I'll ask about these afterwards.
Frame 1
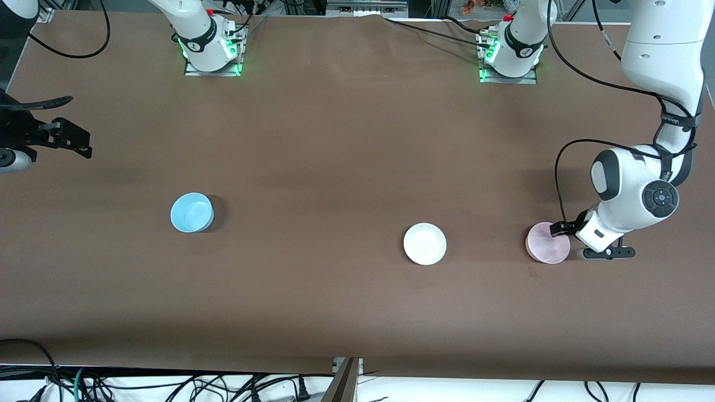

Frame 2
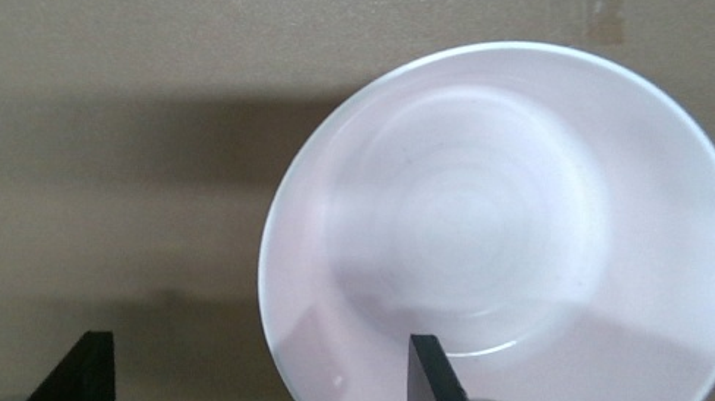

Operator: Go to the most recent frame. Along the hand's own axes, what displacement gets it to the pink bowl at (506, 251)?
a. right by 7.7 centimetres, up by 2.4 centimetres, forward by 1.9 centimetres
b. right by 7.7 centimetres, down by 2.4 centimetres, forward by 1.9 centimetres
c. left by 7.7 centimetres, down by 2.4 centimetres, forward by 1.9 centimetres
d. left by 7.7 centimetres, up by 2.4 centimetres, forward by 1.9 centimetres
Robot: a.
